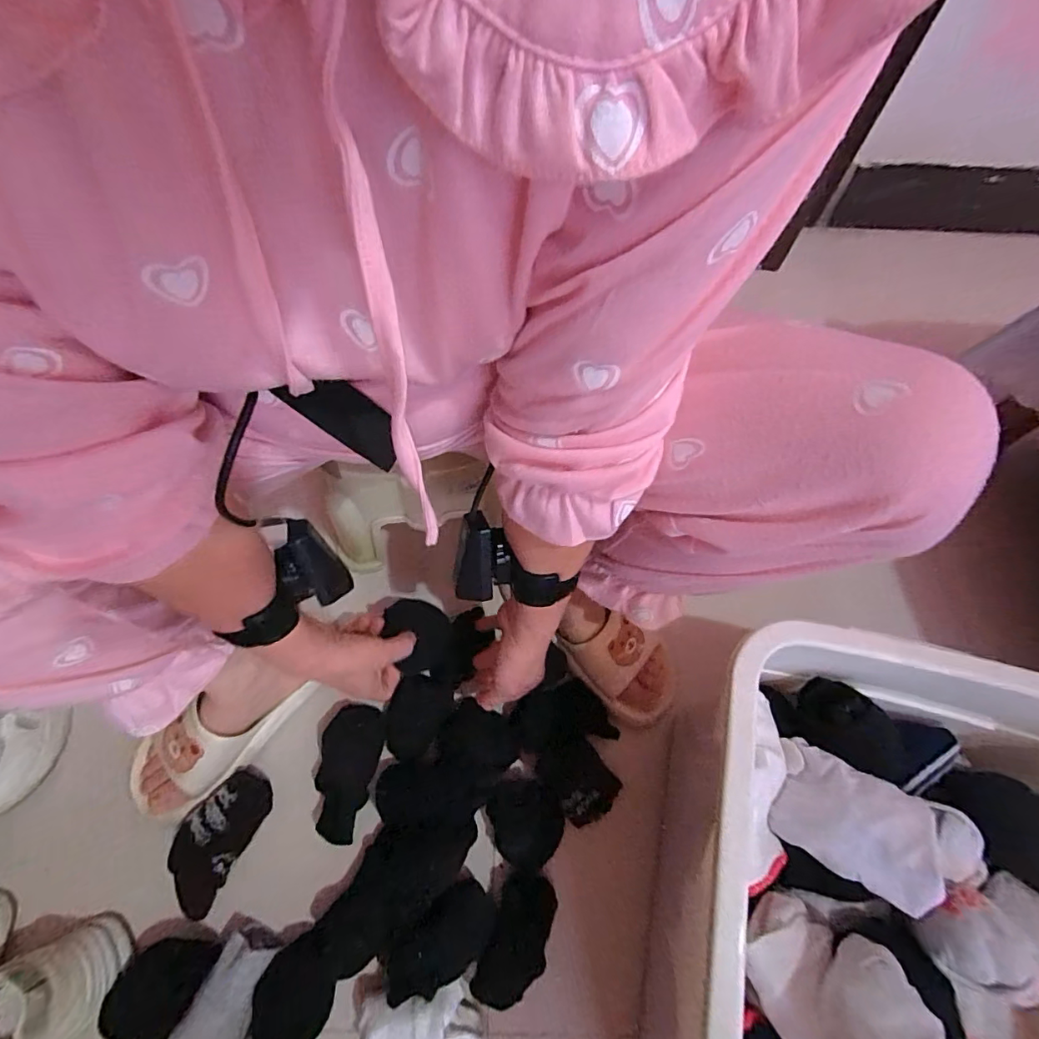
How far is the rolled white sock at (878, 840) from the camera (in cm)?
37.1
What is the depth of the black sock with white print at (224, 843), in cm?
51.5
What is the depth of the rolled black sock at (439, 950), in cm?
48.8
